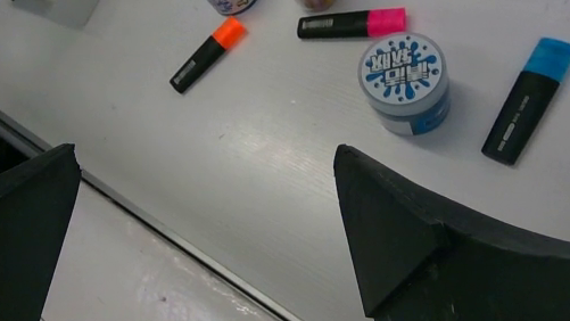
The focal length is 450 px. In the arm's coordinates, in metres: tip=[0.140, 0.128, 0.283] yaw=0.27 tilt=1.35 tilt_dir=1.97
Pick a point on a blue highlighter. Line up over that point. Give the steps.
Blue highlighter: at (537, 83)
Where the gripper would land: (372, 246)
Offset right in the image ≈ 0.141 m
Offset up in the image ≈ 0.109 m
Image right, in the arm's axes = (cos(yaw), sin(yaw)) = (cos(0.27), sin(0.27)) = (0.964, 0.267)
Image up, in the arm's axes = (-sin(yaw), cos(yaw)) = (-0.267, 0.964)
Move = offset right · image right + offset up · image up = 0.141 · (0.964, 0.267) + 0.109 · (-0.267, 0.964) = (0.107, 0.143) m
New position = tip + move = (0.140, 0.128) + (0.107, 0.143) = (0.247, 0.271) m
Length of the move = √(0.107² + 0.143²) = 0.179 m
Lined up to begin with (within 0.02 m)? 0.179 ≥ 0.02, so no
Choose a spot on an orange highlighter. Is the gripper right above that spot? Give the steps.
Orange highlighter: at (231, 31)
Where the gripper would land: (372, 246)
Offset right in the image ≈ -0.120 m
Offset up in the image ≈ 0.234 m
Image right, in the arm's axes = (cos(yaw), sin(yaw)) = (cos(0.27), sin(0.27)) = (0.964, 0.267)
Image up, in the arm's axes = (-sin(yaw), cos(yaw)) = (-0.267, 0.964)
Move = offset right · image right + offset up · image up = -0.120 · (0.964, 0.267) + 0.234 · (-0.267, 0.964) = (-0.178, 0.194) m
New position = tip + move = (0.140, 0.128) + (-0.178, 0.194) = (-0.038, 0.322) m
Length of the move = √((-0.178)² + 0.194²) = 0.263 m
Lined up (within 0.02 m)? 0.263 ≥ 0.02, so no
